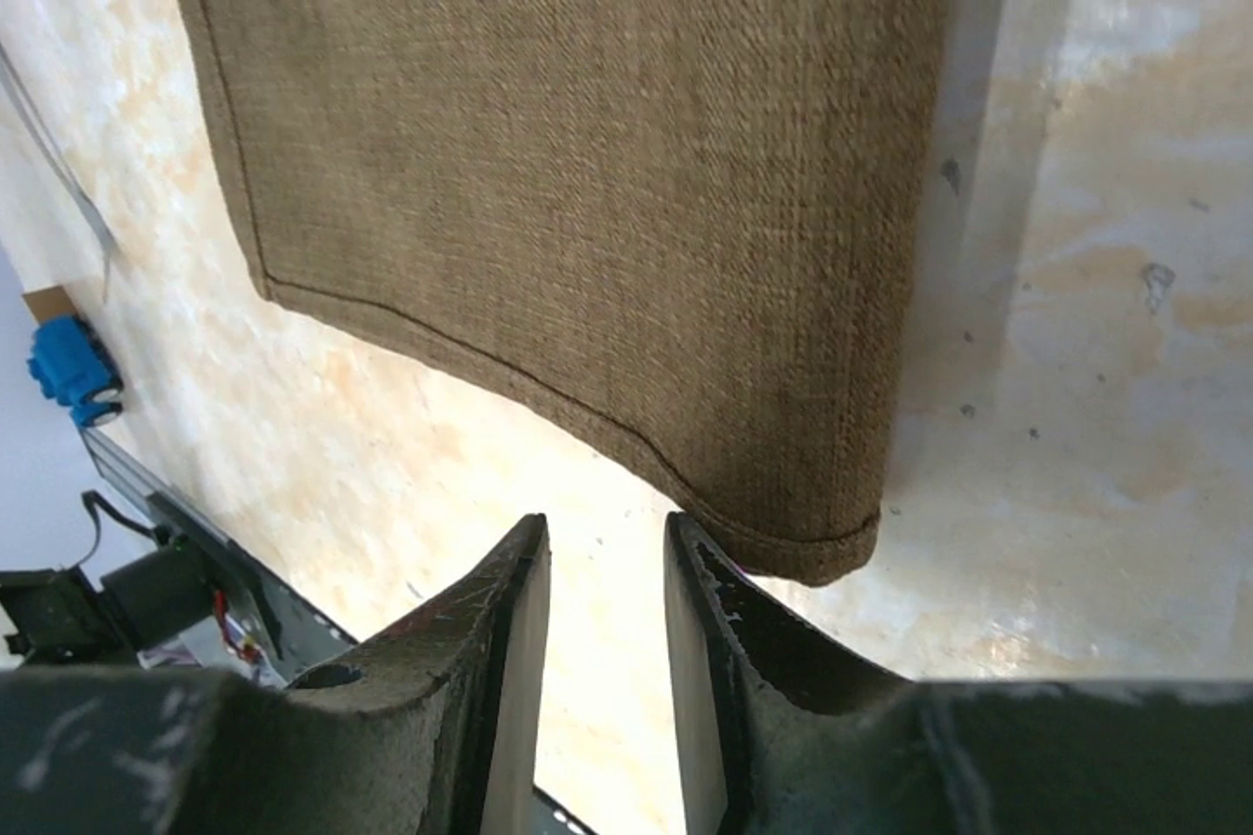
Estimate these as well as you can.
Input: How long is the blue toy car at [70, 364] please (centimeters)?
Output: 8.0 cm.
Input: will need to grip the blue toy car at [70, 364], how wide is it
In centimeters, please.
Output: 5.1 cm.
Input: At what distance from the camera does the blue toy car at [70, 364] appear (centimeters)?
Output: 50.3 cm.
